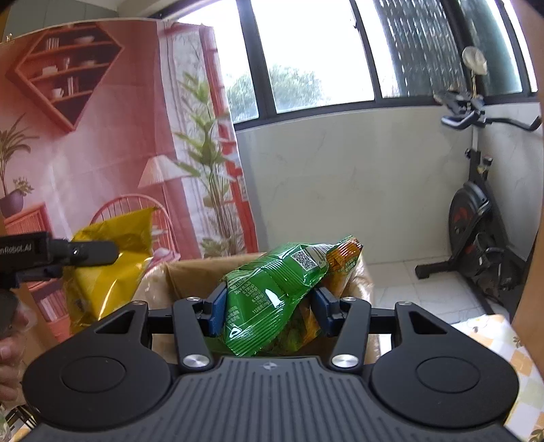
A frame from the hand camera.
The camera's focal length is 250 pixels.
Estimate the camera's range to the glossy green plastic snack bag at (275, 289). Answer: ~12 cm
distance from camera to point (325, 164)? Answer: ~147 cm
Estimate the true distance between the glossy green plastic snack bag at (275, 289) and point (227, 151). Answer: ~130 cm
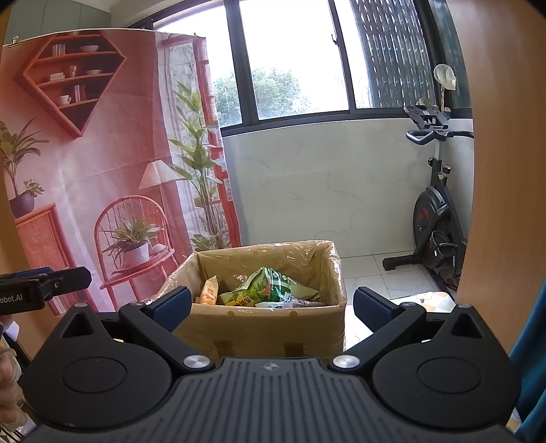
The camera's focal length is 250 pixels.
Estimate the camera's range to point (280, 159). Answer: ~168 cm
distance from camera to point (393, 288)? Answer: ~139 cm
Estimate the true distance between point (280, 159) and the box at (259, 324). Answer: ~147 cm
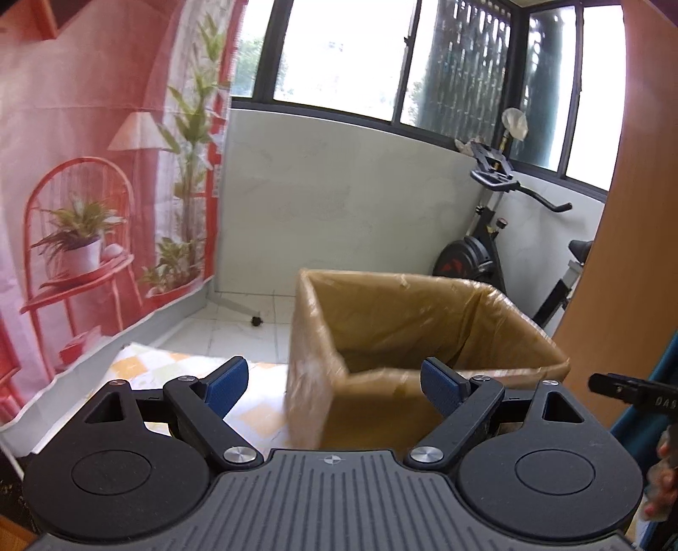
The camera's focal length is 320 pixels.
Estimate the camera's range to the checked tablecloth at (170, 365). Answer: ~48 cm
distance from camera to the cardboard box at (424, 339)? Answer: ~45 cm
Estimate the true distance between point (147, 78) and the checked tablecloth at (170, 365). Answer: ~85 cm
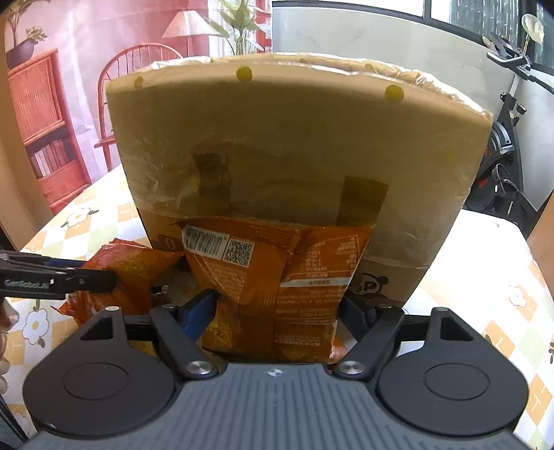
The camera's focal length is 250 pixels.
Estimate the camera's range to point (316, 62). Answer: ~27 cm
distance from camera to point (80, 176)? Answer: ~79 cm
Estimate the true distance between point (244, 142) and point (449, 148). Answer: ~13 cm
